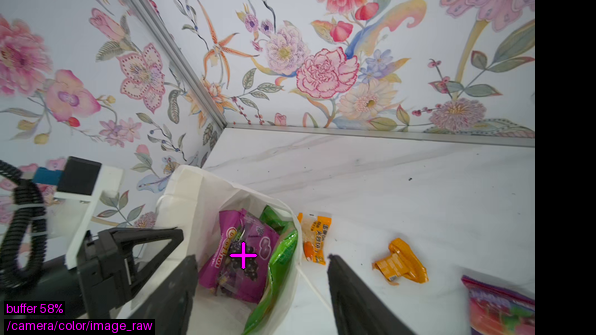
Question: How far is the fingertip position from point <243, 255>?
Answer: About 23.9 cm from point <243, 255>.

